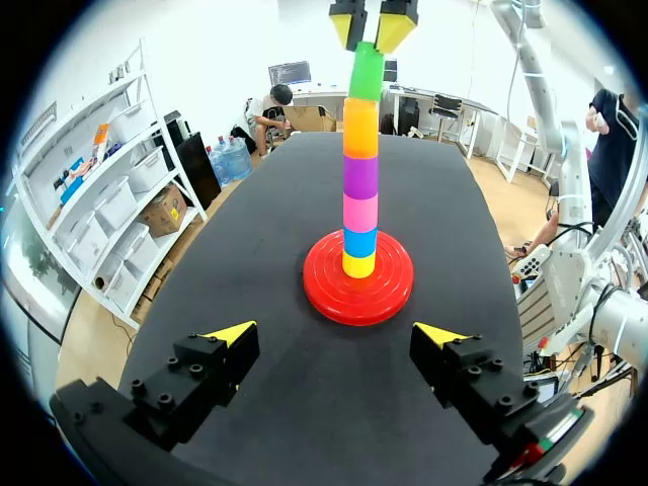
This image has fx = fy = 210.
Question: I need the depth offset of point [432, 249] relative to point [490, 309], please. I need it in cm.
Answer: 9.1

Question: What's the camera depth reading for point [223, 295] in cm?
Answer: 31.9

Question: Find the depth of point [316, 374]. I need it in cm.
Answer: 23.5

Question: please estimate depth for point [411, 78]
I need it in cm.
Answer: 200.7

Question: Which sits in front relative to the camera, point [506, 333] or point [201, 340]?
Answer: point [201, 340]

Question: distance from point [201, 340] to point [316, 374] in cm?
Answer: 21.5

